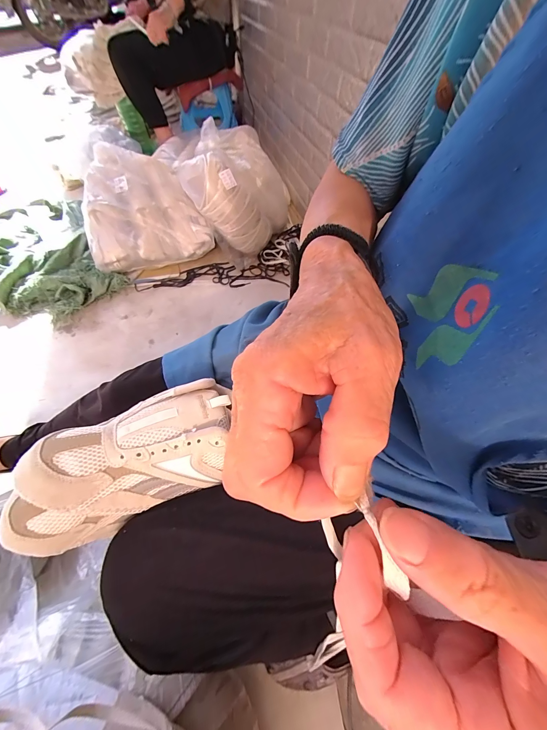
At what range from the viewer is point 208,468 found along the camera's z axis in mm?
286

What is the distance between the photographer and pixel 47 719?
0.914 feet

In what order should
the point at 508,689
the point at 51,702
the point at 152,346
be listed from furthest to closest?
1. the point at 152,346
2. the point at 51,702
3. the point at 508,689

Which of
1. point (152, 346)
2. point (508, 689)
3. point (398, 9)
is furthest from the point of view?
point (152, 346)

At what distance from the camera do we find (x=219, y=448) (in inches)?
11.06

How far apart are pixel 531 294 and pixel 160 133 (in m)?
2.030

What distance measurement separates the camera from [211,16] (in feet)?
4.008

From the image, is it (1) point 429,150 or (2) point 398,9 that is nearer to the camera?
(1) point 429,150

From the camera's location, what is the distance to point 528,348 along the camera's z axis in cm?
13.8

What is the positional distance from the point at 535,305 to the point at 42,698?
1.747 feet

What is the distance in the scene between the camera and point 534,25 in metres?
0.130

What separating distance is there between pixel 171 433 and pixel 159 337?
65.5 cm

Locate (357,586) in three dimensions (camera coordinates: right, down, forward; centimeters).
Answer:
(2.7, 7.1, 9.4)

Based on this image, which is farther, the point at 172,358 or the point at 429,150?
the point at 172,358

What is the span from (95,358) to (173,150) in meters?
1.030

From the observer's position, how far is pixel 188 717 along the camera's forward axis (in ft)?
1.008

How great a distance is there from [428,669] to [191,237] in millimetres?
1136

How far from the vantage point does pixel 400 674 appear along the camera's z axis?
0.282 ft

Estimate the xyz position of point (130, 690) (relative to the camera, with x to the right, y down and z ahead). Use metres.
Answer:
(-0.155, 0.351, 0.309)

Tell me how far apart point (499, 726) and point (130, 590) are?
0.847 ft

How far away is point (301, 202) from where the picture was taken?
118.9 centimetres

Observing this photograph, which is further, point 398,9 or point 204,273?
point 204,273

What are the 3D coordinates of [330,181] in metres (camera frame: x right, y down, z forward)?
(0.051, -0.167, 0.262)
